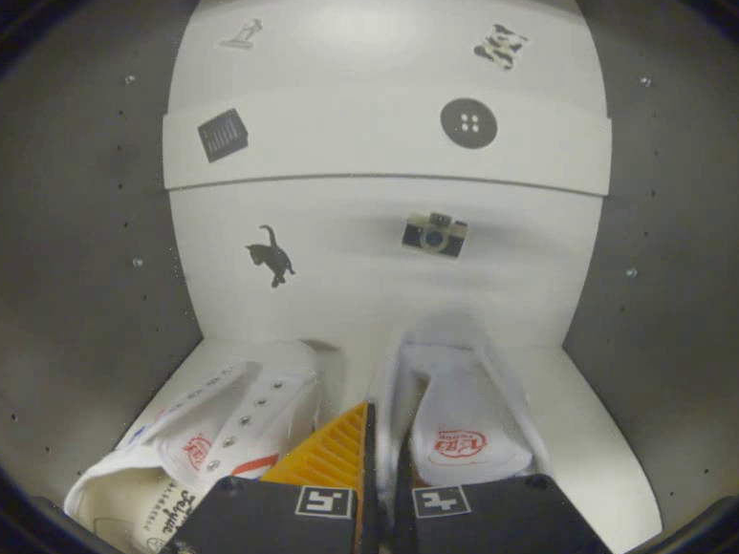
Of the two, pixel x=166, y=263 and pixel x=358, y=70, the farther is pixel x=166, y=263.
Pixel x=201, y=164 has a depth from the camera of 197 mm.
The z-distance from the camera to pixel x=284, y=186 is 204 mm.
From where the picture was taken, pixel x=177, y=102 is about 174 mm away.
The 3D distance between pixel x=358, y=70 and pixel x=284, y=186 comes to 112 mm.
